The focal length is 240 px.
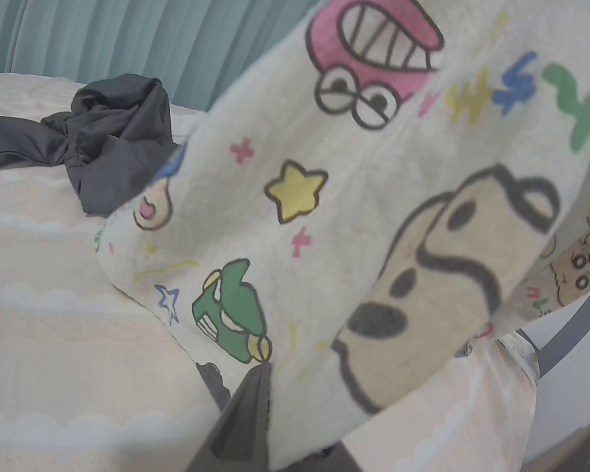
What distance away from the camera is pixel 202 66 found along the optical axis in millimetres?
1114

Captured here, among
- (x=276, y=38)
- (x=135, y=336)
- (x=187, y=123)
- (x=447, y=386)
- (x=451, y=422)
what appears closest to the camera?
(x=135, y=336)

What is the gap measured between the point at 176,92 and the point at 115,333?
4.799 feet

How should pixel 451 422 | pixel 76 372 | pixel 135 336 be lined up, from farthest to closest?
1. pixel 451 422
2. pixel 135 336
3. pixel 76 372

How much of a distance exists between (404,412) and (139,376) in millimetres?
194

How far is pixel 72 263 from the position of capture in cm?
12.3

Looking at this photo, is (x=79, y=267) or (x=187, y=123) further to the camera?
(x=187, y=123)

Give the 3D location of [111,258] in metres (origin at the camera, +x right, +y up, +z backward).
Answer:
(-0.111, -0.013, -0.118)

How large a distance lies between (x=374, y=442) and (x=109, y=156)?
0.32 meters

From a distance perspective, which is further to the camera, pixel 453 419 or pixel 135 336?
pixel 453 419

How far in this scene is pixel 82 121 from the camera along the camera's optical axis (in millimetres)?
185

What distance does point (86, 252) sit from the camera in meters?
0.14

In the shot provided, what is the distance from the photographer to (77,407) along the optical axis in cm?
6.6

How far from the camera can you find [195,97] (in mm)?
1205

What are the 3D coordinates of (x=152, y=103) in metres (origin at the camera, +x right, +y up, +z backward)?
(-0.167, 0.162, -0.231)

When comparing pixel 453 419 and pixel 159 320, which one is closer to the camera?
pixel 159 320

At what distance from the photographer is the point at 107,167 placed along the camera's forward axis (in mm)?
177

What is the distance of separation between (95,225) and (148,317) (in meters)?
0.11

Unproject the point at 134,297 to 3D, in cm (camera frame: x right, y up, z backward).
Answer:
(-10.2, -3.9, -12.7)

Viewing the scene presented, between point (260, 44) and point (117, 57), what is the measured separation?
834 millimetres

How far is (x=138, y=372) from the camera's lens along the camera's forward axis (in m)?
0.10

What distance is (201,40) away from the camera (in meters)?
1.01

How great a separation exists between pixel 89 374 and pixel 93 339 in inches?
0.86
